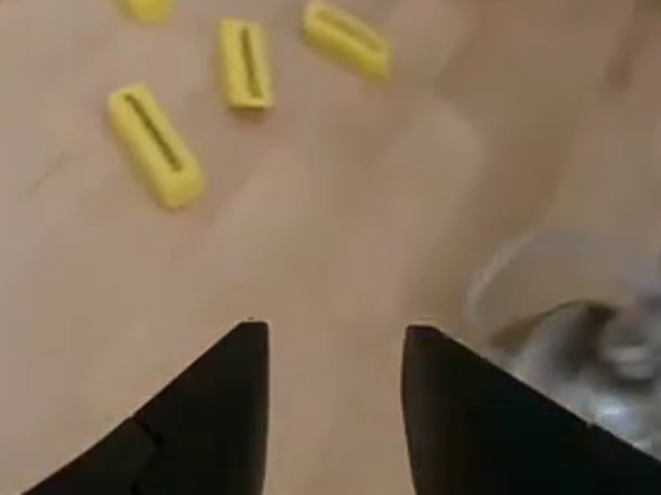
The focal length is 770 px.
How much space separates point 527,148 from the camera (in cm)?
47.3

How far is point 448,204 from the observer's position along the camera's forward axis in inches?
16.61

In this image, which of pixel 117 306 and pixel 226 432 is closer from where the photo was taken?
pixel 226 432

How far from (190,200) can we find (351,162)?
3.81 inches

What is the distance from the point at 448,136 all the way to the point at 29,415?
0.277 meters

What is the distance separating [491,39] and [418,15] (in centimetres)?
5.7

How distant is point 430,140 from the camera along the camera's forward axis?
1.429 ft

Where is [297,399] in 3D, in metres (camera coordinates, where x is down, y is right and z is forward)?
(0.065, -0.015, 0.331)

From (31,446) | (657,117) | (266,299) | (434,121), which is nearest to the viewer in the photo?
(31,446)

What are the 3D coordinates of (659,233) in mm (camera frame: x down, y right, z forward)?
(-9, 204, 499)

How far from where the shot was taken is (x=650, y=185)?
516 mm

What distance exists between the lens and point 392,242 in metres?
0.391

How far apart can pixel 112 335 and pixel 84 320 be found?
0.041 ft

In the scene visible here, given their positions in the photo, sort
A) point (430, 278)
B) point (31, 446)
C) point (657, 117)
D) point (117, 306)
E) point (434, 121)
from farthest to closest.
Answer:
point (657, 117), point (434, 121), point (430, 278), point (117, 306), point (31, 446)

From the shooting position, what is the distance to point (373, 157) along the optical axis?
40.9 centimetres

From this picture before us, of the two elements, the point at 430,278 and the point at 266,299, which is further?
the point at 430,278

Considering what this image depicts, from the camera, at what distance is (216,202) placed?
1.153ft

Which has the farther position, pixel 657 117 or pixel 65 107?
pixel 657 117

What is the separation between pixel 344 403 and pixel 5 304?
0.149 metres

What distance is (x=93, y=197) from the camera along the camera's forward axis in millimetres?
322

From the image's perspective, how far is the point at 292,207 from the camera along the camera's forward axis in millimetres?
371

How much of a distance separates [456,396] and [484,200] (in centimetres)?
36.2

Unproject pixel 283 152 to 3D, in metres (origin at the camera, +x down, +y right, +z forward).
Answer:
(-0.047, -0.024, 0.382)
